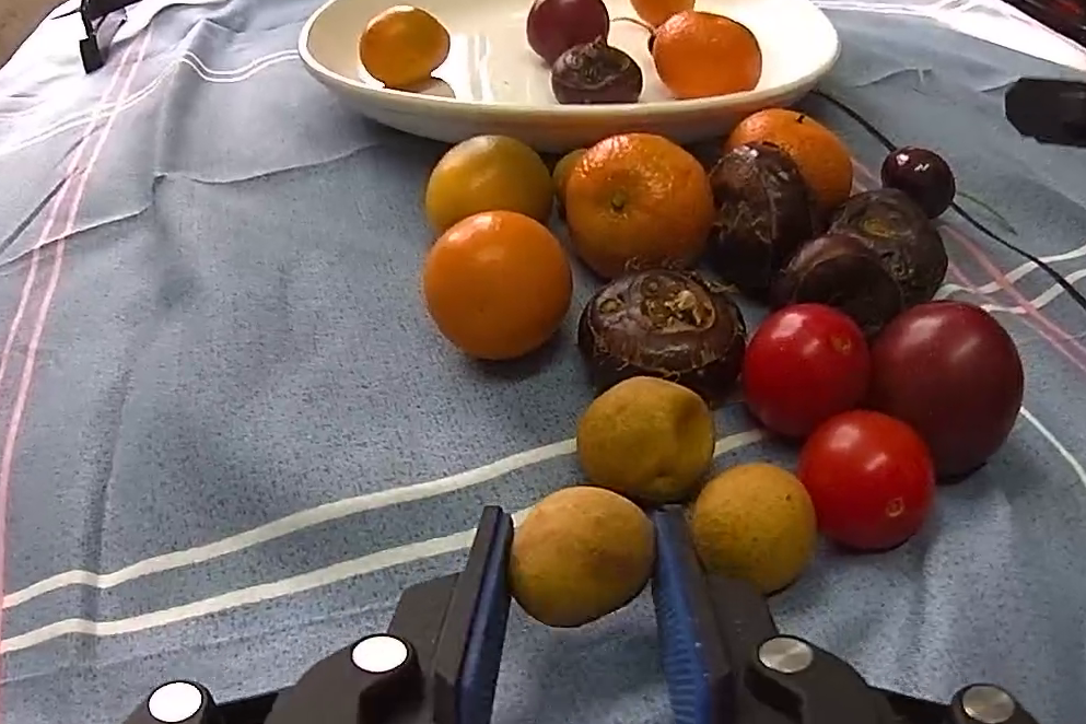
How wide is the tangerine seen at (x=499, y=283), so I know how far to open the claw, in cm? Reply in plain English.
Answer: Width-wise, the tangerine seen at (x=499, y=283) comes in at 3.6 centimeters.
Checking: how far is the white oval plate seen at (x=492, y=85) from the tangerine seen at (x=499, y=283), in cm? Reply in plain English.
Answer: In the real scene, the white oval plate seen at (x=492, y=85) and the tangerine seen at (x=499, y=283) are separated by 16.4 centimeters, point to point.
